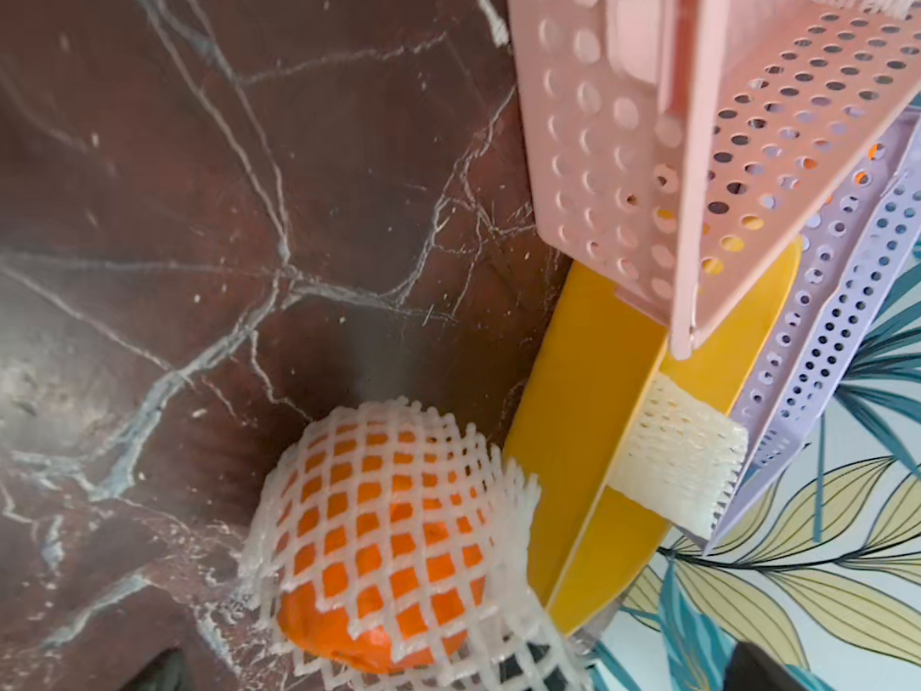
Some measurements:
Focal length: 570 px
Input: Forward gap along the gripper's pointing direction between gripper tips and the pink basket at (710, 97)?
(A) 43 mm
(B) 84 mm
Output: B
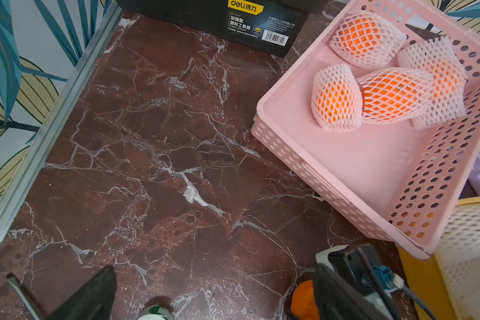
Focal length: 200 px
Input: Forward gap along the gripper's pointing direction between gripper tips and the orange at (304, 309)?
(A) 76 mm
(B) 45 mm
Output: A
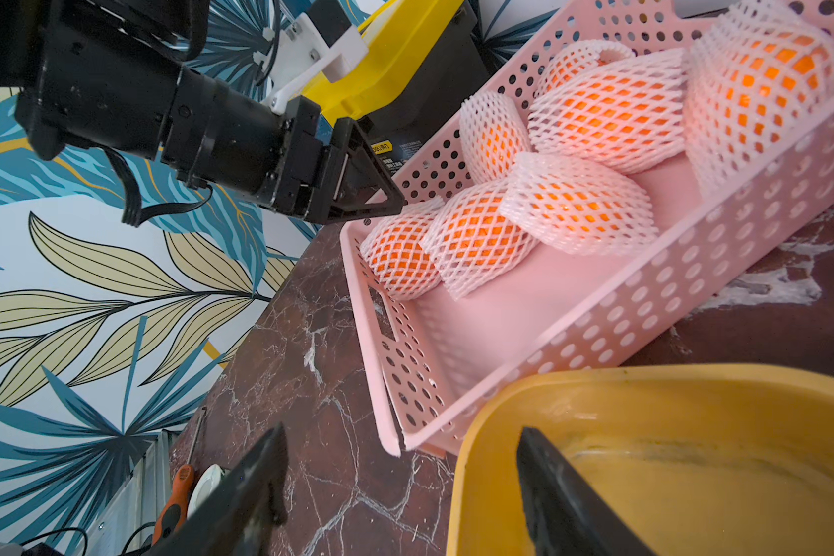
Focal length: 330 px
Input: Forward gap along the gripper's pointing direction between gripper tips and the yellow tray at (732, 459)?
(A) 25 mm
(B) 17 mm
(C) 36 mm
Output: C
